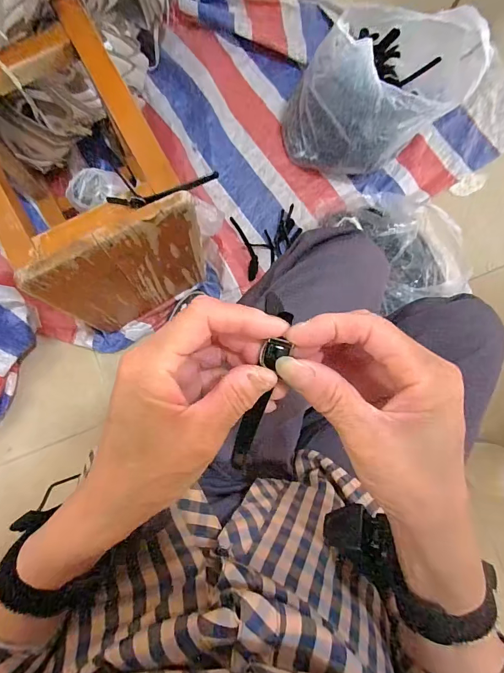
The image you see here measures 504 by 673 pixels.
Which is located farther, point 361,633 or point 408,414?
point 361,633

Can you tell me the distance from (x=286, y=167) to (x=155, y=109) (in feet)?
0.96

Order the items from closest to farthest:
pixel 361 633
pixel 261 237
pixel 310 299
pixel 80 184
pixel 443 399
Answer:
pixel 443 399 → pixel 361 633 → pixel 310 299 → pixel 80 184 → pixel 261 237

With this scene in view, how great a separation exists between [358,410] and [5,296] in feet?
2.27

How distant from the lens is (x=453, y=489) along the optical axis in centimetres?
17.1

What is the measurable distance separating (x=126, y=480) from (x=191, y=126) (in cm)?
79.8

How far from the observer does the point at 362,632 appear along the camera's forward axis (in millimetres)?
249

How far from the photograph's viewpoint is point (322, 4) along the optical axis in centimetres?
81.3

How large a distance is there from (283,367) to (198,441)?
0.06m

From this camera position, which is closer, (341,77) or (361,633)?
(361,633)

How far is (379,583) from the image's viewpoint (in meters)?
0.28

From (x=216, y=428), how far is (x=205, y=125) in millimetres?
784

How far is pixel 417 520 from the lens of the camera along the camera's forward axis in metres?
0.18

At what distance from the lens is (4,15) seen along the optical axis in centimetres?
41.7

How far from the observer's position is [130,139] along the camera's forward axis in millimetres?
439

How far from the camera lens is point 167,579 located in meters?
0.24

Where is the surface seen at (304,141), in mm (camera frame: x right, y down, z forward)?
(105, -387, 742)

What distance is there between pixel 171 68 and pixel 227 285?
1.557 ft

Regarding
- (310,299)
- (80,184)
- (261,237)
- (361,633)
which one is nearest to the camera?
(361,633)

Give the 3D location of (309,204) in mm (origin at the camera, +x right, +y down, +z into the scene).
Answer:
(121, -277, 782)

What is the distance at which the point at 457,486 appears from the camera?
172mm

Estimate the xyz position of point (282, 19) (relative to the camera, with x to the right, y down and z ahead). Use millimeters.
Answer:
(66, -682, 807)

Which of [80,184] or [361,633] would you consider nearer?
[361,633]
